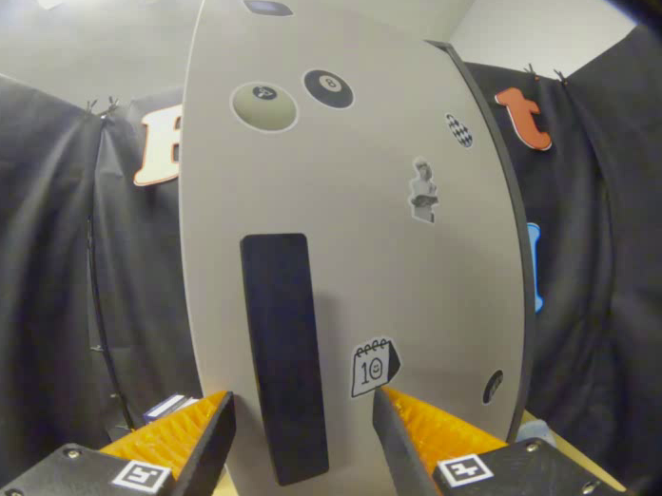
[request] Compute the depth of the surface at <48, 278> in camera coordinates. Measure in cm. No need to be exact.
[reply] About 57 centimetres.
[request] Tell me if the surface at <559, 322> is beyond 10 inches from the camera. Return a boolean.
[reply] true
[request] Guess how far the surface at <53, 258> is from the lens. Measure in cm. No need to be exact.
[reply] Maybe 59 centimetres.
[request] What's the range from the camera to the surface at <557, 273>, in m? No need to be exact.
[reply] That's 0.81 metres.
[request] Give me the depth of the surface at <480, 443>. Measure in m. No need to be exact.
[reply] Its depth is about 0.08 metres.
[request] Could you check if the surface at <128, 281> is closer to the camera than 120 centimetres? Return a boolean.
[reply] true
